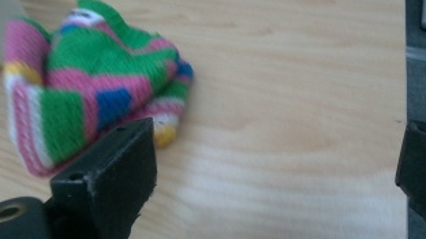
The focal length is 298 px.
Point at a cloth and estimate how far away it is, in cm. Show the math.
Location: (86, 95)
Opposite edges: (8, 101), (180, 57)
Size in the image = sqrt((180 - 8)^2 + (101 - 57)^2) = 178 px
Physical size ≈ 8.9 cm
Distance = focal length * physical size / size in the image = 298 * 8.9 / 178 = 14.9 cm
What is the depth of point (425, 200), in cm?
8.0
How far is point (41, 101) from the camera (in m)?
0.128
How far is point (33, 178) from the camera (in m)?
0.167
